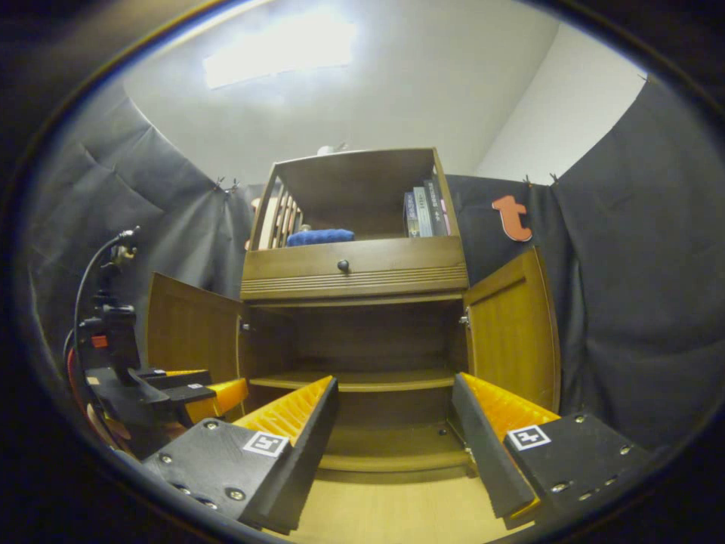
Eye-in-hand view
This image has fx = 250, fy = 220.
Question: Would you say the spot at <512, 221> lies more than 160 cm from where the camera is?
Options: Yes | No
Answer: No

